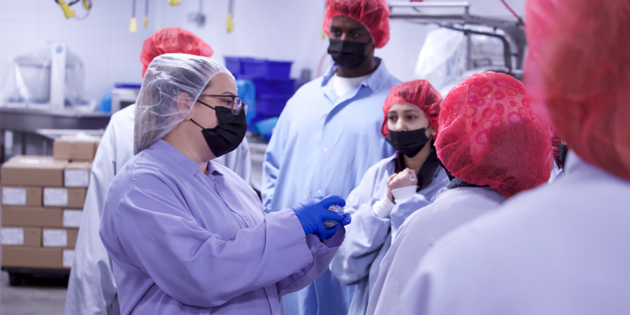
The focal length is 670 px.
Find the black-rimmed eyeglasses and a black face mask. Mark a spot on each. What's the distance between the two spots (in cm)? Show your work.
Black-rimmed eyeglasses: at (231, 102), depth ≈ 154.7 cm
Black face mask: at (224, 131), depth ≈ 152.4 cm
Difference in the image plane ≈ 6.9 cm
Depth difference = 154.7 - 152.4 = 2.3 cm
Straight-line distance = √(difference in the image plane² + depth difference²) = √(6.9² + 2.3²) = 7.3 cm
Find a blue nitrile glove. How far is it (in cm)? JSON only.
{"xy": [318, 214], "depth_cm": 143.2}
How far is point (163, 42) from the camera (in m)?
2.103
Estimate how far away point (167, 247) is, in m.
1.280
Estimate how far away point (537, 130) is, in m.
1.190
